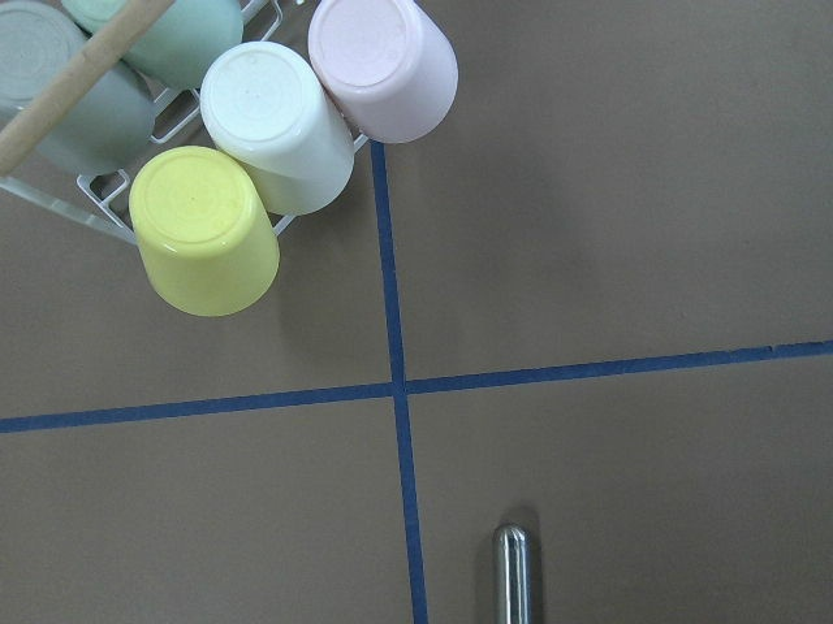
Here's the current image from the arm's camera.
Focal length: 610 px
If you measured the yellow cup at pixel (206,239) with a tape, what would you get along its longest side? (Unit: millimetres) Approximately 93 millimetres.
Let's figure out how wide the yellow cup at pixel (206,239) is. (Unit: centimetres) Approximately 6.2 centimetres.
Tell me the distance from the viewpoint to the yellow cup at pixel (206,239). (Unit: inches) Approximately 11.1 inches.
